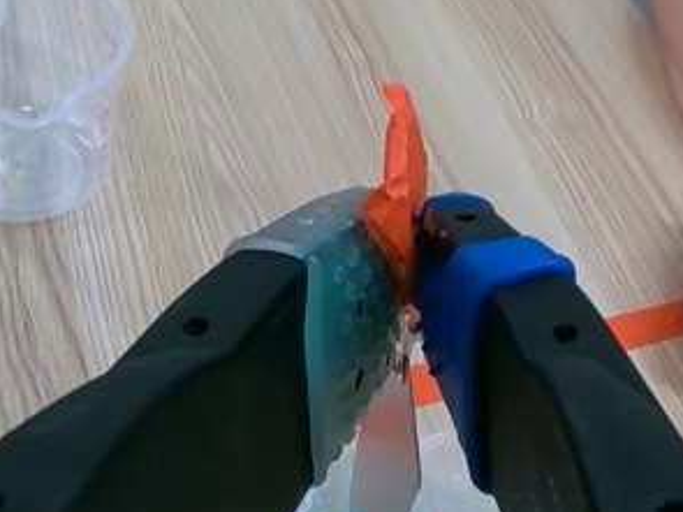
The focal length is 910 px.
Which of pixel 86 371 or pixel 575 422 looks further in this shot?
pixel 86 371

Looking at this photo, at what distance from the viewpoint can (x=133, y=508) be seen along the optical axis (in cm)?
7.6

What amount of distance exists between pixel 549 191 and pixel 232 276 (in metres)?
0.411

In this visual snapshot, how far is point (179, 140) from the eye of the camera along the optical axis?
0.471 metres

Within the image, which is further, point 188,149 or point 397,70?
point 397,70

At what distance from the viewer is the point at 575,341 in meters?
0.088

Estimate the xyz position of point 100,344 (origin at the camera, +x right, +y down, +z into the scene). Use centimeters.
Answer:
(-9.8, 3.6, 40.0)

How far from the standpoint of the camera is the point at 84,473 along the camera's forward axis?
0.071 m

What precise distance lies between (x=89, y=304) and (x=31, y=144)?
76mm

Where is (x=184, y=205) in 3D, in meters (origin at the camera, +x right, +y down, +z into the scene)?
(-0.073, -0.025, 0.449)

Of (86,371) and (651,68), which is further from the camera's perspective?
(651,68)

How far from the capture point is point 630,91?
1.811ft

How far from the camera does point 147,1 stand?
52.9cm

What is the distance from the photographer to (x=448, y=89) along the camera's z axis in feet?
1.727

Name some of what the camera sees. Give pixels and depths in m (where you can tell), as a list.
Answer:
- empty cup [1, 86]: 0.452 m
- sheet [383, 471]
- clip [399, 179]

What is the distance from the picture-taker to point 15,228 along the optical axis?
16.79 inches
